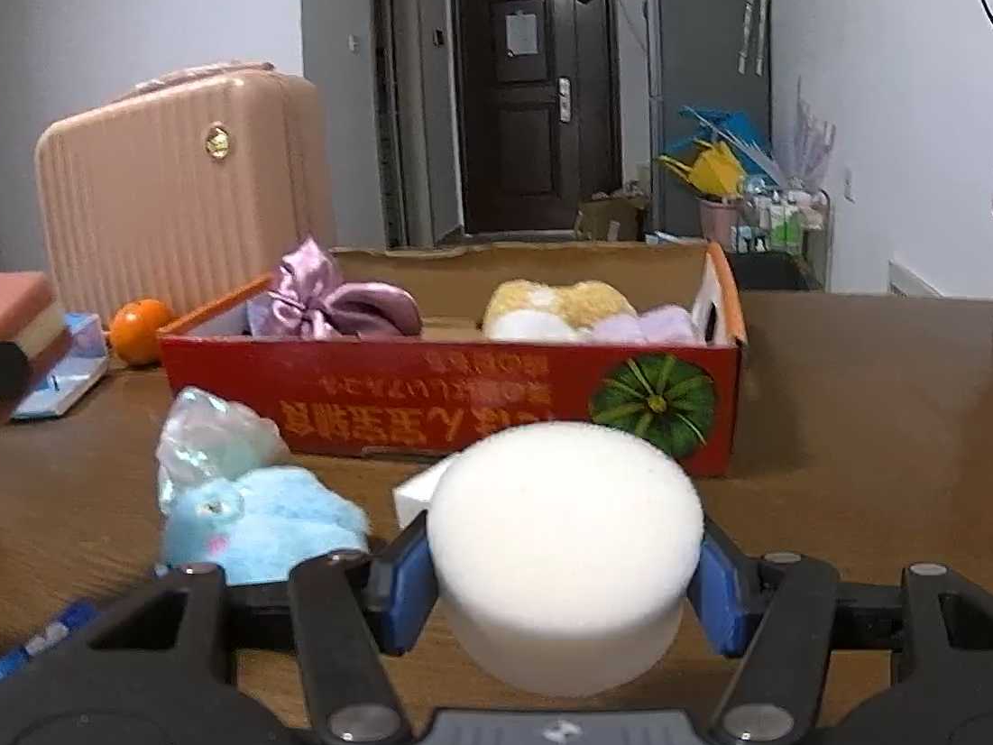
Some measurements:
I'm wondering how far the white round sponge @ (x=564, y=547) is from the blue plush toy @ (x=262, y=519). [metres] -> 0.169 metres
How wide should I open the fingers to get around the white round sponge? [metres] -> Maybe 0.048 metres.
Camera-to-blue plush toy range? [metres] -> Roughly 0.234 metres from the viewpoint.
